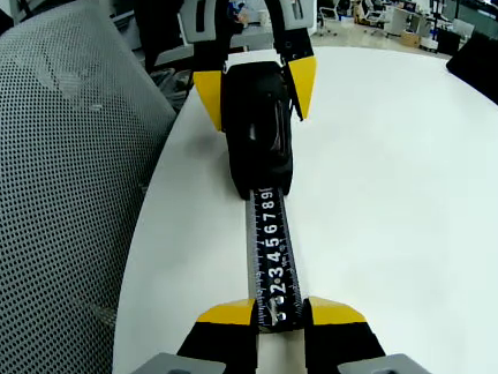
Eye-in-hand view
- For a two-finger grasp, how wide is the tape measure near (277, 279) (inches)? No need to be exact.
- 1 in
- Looking at this photo, what's the depth of the tape measure near (277, 279)?
[A] 1 in [B] 5 in [C] 2 in [D] 3 in
- B
